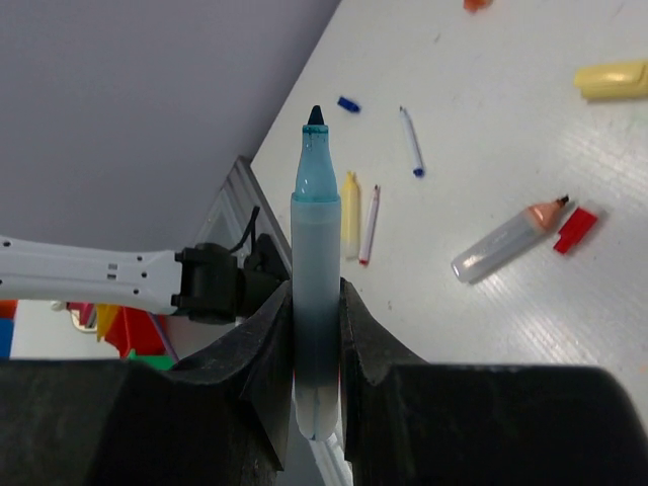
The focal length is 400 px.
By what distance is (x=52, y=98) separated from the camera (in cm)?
53.7

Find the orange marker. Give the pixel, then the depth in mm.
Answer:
(506,243), 314 mm

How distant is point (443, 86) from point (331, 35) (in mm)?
250

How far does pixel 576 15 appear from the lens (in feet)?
1.014

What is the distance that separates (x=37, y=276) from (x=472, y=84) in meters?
0.439

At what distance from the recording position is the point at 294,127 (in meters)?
0.601

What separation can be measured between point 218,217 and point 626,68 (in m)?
0.629

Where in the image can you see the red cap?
(574, 229)

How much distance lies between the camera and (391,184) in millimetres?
428

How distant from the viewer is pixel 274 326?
97mm

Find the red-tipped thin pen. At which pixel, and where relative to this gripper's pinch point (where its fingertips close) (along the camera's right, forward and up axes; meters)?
(370,224), offset (0.047, 0.289, 0.037)

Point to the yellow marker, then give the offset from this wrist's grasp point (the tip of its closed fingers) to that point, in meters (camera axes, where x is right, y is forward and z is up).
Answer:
[351, 214], offset (0.028, 0.307, 0.049)

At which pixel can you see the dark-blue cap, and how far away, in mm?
(348, 103), 490 mm

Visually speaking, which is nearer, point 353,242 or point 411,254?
point 411,254

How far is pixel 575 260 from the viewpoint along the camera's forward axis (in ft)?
0.915

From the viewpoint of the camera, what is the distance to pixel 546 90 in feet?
1.039

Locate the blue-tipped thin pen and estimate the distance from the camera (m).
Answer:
(410, 142), 0.413 m

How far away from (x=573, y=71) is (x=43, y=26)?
1.924ft

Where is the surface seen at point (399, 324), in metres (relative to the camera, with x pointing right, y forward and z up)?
(0.066, 0.387, -0.081)

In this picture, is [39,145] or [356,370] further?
[39,145]

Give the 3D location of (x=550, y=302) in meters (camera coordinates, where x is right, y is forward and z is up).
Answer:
(0.159, 0.287, -0.045)

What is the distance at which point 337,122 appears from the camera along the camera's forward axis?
0.521 metres

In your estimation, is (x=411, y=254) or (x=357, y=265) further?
(x=357, y=265)
